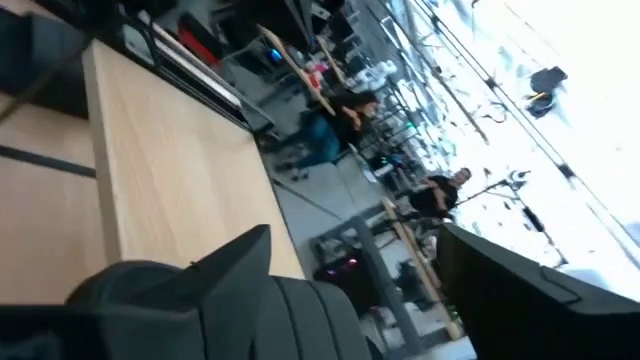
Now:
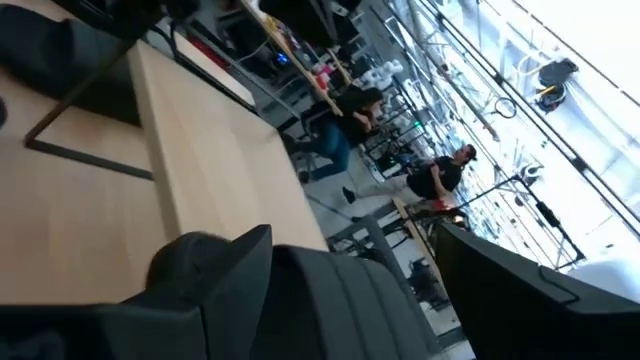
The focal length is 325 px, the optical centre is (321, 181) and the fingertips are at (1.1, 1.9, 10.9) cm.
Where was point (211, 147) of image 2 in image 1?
[171, 156]
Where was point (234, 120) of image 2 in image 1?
[202, 126]
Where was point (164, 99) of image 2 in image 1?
[118, 106]
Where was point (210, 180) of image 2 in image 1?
[165, 192]
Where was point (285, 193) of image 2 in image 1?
[255, 203]
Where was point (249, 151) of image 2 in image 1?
[218, 158]
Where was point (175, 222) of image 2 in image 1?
[116, 241]
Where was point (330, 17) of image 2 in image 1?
[308, 19]
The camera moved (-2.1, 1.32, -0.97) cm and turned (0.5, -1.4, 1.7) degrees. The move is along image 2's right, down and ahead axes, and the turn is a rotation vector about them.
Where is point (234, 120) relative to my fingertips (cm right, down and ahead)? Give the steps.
In image 1: (202, 126)
Lens distortion: small
Corrected for the turn = (202, 126) rotated by (-0.5, 1.4, -1.7) degrees = (210, 133)
Shift in x = 210 - 234 = -24 px
Pixels from centre = 210 - 321 = -111 px
Depth = (focal length · move right - pixels from centre · move ahead) / shift = (325 · (-2.1) - (-111) · (-0.97)) / (-24) = (-682.5 - 107.67) / (-24) = -790.17 / (-24) = 32.9 cm
Right of the camera = (x - centre x) · depth / focal length = (234 - 321) · 32.9 / 325 = -8.8 cm
Down from the camera = (y - centre y) · depth / focal length = (120 - 181) · 32.9 / 325 = -6.2 cm
From the fingertips = (right, down, depth) - fingertips = (-8.8, -6.2, 32.9) - (1.1, 1.9, 10.9) = (-9.9, -8.1, 22.0) cm
Would closing now pinch that exact spot? no
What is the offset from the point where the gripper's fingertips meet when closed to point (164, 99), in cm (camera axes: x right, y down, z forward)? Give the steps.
In image 1: (118, 106)
Lens distortion: small
Corrected for the turn = (118, 106) rotated by (-0.5, 1.4, -1.7) degrees = (127, 116)
Shift in x = 127 - 164 = -37 px
Pixels from centre = 127 - 321 = -194 px
Depth = (focal length · move right - pixels from centre · move ahead) / shift = (325 · (-2.1) - (-194) · (-0.97)) / (-37) = (-682.5 - 188.18) / (-37) = -870.68 / (-37) = 23.5 cm
Right of the camera = (x - centre x) · depth / focal length = (164 - 321) · 23.5 / 325 = -11.4 cm
Down from the camera = (y - centre y) · depth / focal length = (99 - 181) · 23.5 / 325 = -5.9 cm
From the fingertips = (right, down, depth) - fingertips = (-11.4, -5.9, 23.5) - (1.1, 1.9, 10.9) = (-12.5, -7.8, 12.6) cm
Would closing now pinch that exact spot? no
